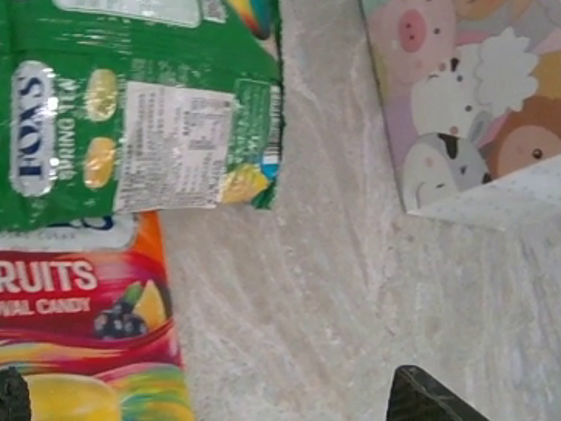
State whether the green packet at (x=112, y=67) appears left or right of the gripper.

left

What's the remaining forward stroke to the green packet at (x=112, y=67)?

13.8 cm

